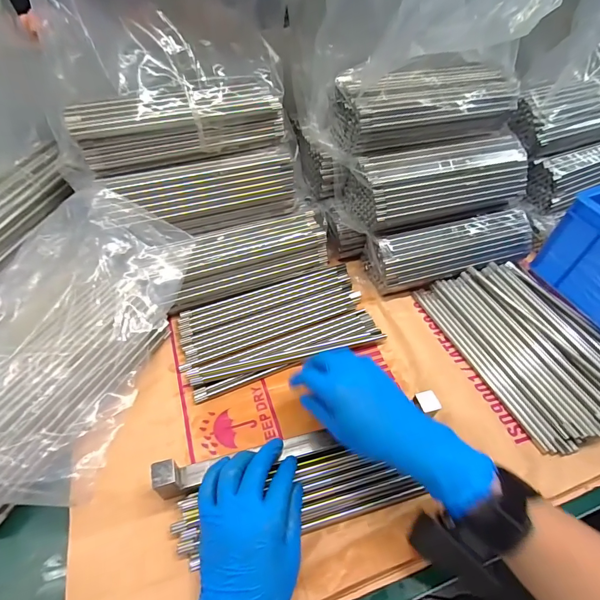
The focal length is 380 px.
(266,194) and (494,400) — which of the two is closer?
(494,400)

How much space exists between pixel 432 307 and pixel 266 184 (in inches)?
10.83

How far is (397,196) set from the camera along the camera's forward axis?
46.6cm

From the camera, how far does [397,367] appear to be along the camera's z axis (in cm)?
45.0

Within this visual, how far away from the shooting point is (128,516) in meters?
0.333

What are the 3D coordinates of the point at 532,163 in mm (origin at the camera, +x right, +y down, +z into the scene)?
(341, -200, 555)

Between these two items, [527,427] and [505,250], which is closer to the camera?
[527,427]

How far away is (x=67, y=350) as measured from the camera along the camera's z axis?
0.362 m

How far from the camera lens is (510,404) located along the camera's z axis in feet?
1.394

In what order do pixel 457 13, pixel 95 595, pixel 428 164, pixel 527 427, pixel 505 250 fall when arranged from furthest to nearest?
1. pixel 505 250
2. pixel 428 164
3. pixel 527 427
4. pixel 457 13
5. pixel 95 595

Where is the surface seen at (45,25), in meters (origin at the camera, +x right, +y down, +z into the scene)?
(-0.230, -0.247, 0.340)

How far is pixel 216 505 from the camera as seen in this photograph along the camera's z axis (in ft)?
1.004

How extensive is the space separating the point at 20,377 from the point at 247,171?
0.324 metres

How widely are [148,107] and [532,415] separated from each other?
1.739ft

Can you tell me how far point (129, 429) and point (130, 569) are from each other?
120 mm

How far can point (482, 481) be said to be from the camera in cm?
27.8

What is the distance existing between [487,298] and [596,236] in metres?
0.144

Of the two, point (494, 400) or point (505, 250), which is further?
point (505, 250)

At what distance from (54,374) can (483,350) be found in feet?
1.537

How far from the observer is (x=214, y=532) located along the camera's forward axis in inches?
11.60

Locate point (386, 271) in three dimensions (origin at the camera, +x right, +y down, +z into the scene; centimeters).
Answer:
(11.3, -3.7, 49.0)

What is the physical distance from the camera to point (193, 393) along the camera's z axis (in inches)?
16.25

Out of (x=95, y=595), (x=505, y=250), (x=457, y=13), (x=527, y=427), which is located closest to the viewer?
(x=95, y=595)
